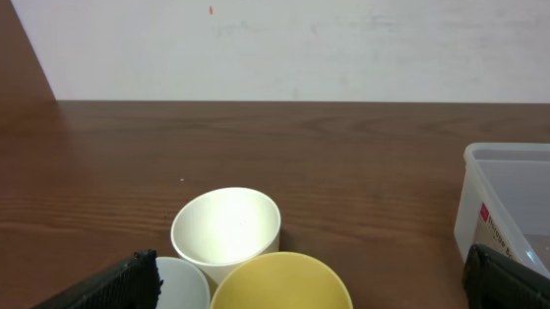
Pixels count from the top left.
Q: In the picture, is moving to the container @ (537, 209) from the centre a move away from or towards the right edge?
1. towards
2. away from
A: 1
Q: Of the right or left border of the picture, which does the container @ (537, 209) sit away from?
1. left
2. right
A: 1
